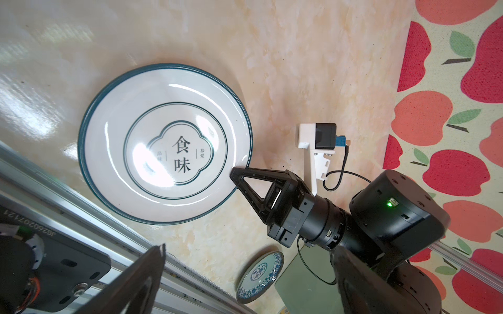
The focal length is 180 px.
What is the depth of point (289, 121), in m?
0.317
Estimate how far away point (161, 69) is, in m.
0.174
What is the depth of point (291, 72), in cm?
27.8
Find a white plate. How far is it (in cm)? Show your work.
Pixel: (165, 135)
Edge pixels: (125, 216), (203, 70)
Span in pixels = sqrt((203 - 125)^2 + (216 - 70)^2) = 166 px
Physical span: about 17.8 cm
Distance from the camera = focal length * physical span / span in pixels = 180 * 17.8 / 166 = 19.3 cm
